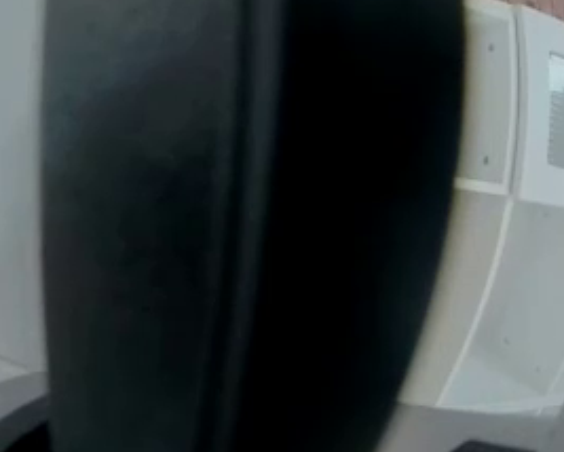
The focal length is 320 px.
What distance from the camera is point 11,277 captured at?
103mm

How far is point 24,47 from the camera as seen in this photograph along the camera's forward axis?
8.6cm

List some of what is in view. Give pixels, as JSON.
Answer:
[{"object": "keyboard", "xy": [233, 129]}]

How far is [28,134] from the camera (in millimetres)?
93

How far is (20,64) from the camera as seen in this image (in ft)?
0.28

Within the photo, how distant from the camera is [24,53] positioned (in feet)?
0.28

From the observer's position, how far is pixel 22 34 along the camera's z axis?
8.4cm

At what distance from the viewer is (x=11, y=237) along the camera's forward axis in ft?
0.33

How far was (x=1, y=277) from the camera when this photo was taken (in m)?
0.10
